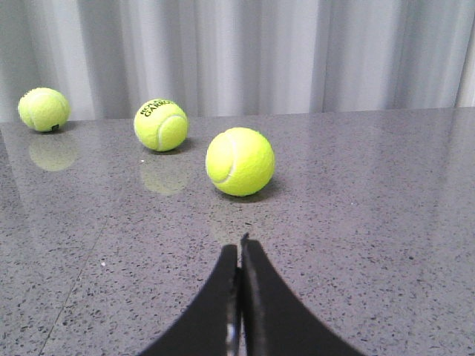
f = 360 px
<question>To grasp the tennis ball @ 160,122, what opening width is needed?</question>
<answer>64 mm</answer>
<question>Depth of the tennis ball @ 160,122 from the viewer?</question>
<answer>427 mm</answer>
